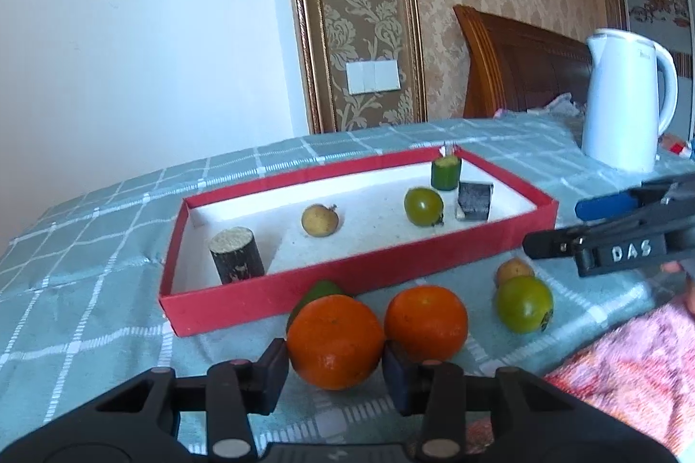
Which direction should the brown longan be nudged, left or right, to bring it sideways toward the green tomato seen at (523,303) in the picture?

Right.

To make space for a caption beside the green tomato seen at (523,303), away from the brown longan, should the image be padded on the right or left edge?

Right.

If you ran a tape measure from the lens to each object, which of the brown longan or the green tomato seen at (523,303) would give the smaller reading?

The green tomato.

